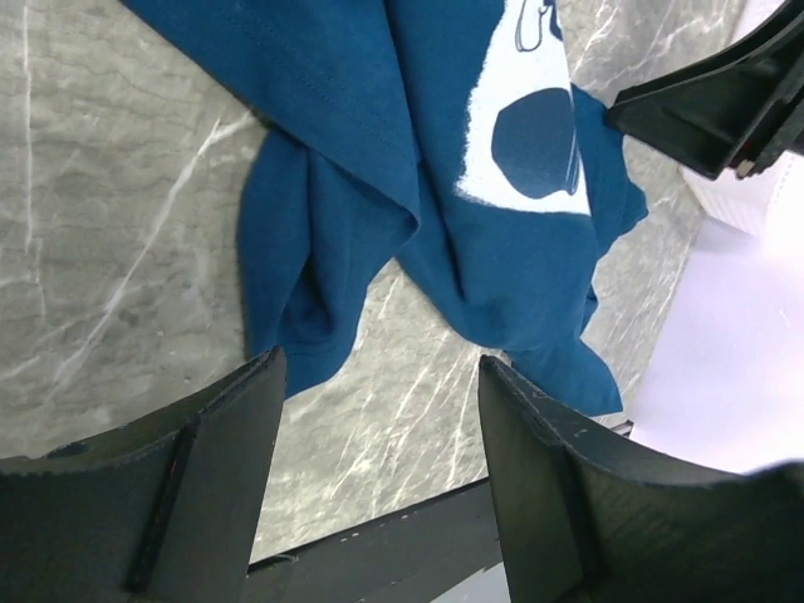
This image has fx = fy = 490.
whats the distance to the blue cloth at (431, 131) from the gripper fingers
In millimeters, please. Use a full sentence.

Right now, the blue cloth is 132 mm from the gripper tips.

